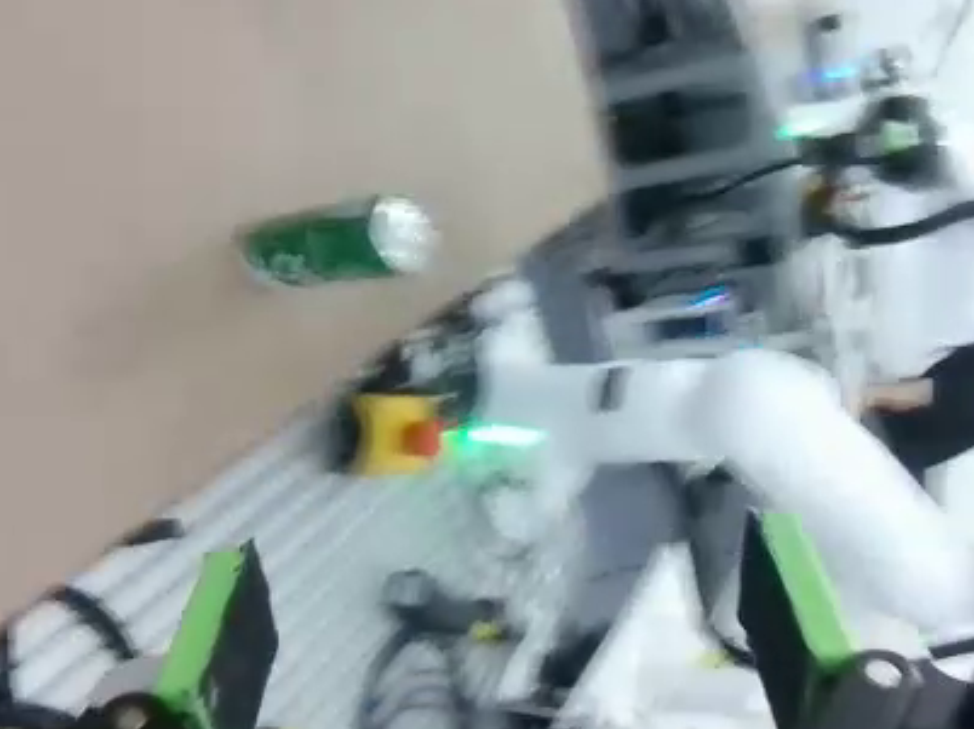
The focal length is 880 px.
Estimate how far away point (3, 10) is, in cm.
45.2
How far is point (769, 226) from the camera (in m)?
2.740
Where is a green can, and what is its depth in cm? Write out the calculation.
Position in the image: (374, 238)
Edge pixels: (335, 208), (343, 280)
Apparent span = sqrt((343 - 335)**2 + (280 - 208)**2) = 72 px
Real span ~ 4.7 cm
Depth = focal length * real span / apparent span = 880 * 4.7 / 72 = 57.4 cm
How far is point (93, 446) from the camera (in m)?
0.493
